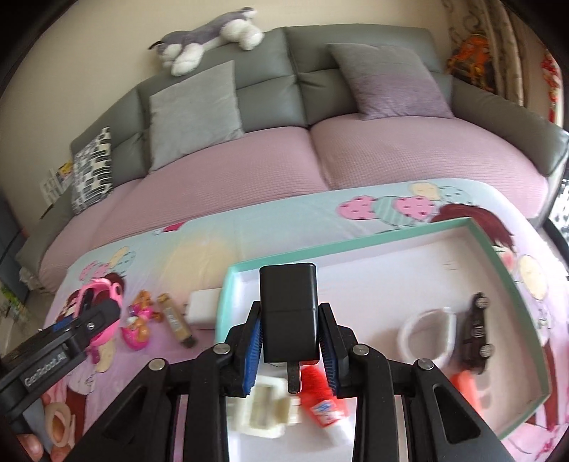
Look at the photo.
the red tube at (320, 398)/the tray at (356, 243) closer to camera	the red tube
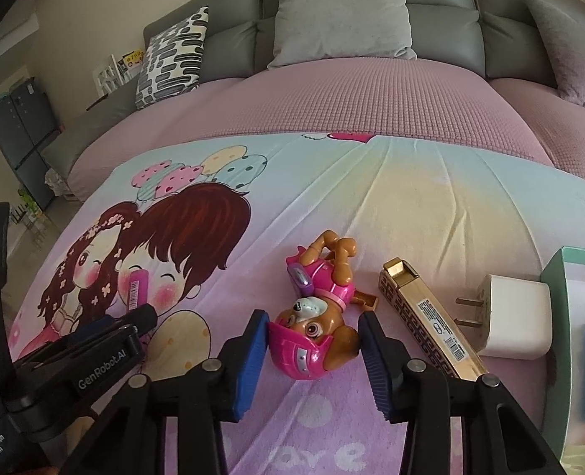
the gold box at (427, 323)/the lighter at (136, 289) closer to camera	the gold box
